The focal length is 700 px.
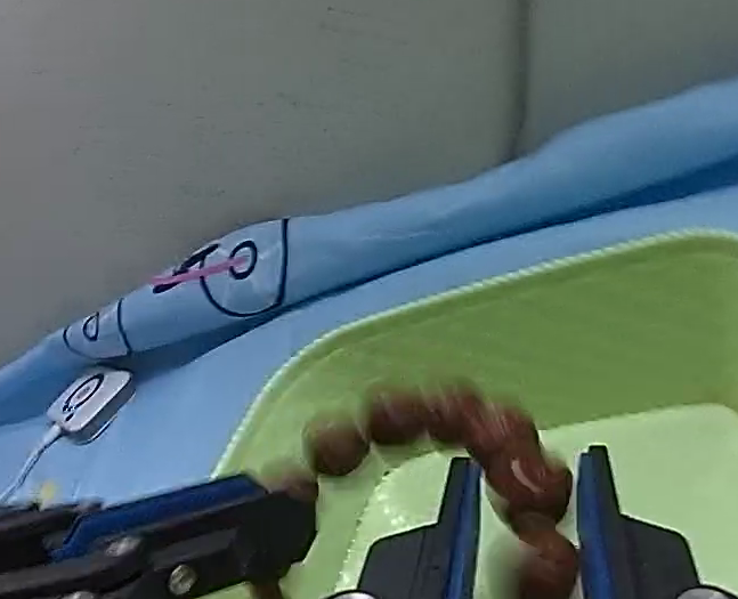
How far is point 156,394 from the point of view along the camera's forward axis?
1.208 feet

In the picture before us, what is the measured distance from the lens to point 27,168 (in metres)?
0.396

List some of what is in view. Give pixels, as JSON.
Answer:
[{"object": "bracelet", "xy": [406, 418]}]

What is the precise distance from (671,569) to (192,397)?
0.932ft

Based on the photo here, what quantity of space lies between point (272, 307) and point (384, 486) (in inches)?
5.64

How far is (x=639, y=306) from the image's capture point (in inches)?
6.15

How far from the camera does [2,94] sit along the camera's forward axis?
368 millimetres

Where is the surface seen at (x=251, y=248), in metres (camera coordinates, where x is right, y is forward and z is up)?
(-0.057, 0.336, 0.024)

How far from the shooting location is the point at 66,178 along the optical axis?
0.392 meters

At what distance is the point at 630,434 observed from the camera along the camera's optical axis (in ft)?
0.563

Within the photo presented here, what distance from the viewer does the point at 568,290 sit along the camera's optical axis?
16.3 cm

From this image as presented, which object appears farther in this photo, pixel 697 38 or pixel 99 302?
pixel 99 302

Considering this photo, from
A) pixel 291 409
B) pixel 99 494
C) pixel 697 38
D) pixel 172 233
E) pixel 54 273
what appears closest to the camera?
pixel 291 409

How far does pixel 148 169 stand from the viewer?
371 mm

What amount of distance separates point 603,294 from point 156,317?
0.282 m

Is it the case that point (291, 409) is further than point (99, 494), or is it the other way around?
point (99, 494)

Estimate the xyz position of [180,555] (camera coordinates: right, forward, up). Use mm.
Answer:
(-40, 134, -51)

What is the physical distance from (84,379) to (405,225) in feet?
0.894
